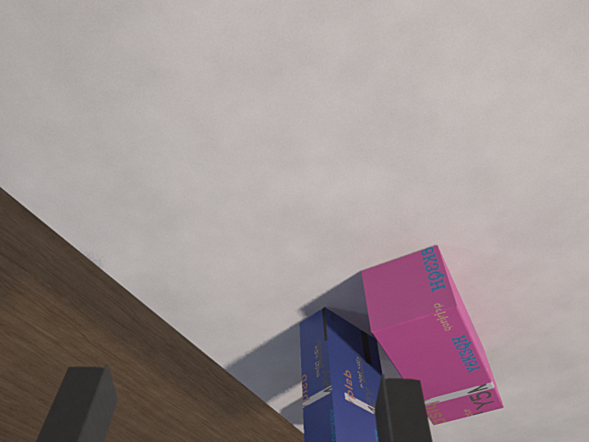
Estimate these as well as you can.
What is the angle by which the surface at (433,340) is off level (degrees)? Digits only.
0
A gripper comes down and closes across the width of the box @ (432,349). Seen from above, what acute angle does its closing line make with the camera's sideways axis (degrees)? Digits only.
25
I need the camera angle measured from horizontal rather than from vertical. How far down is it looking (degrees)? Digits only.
48
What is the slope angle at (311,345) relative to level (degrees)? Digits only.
90
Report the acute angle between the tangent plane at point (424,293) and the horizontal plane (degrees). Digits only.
90
